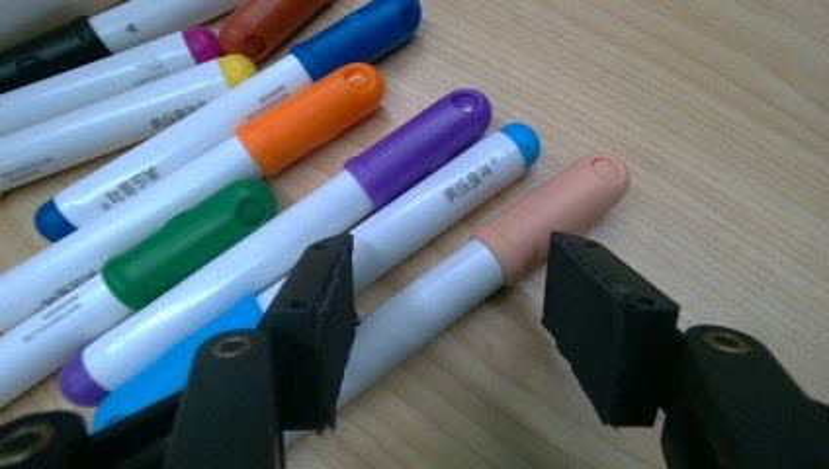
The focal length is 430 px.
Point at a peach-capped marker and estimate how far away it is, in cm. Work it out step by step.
Position in the image: (528, 229)
Endpoints: (457, 251), (487, 294)
Span in pixels = sqrt((487 - 457)**2 + (294 - 251)**2) = 52 px
Real span ~ 1.4 cm
Distance from the camera = focal length * real span / span in pixels = 430 * 1.4 / 52 = 11.6 cm
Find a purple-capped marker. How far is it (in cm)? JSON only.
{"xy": [415, 147], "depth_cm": 12.1}
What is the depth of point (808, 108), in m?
0.136
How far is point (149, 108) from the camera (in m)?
0.132
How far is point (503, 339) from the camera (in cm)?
11.4
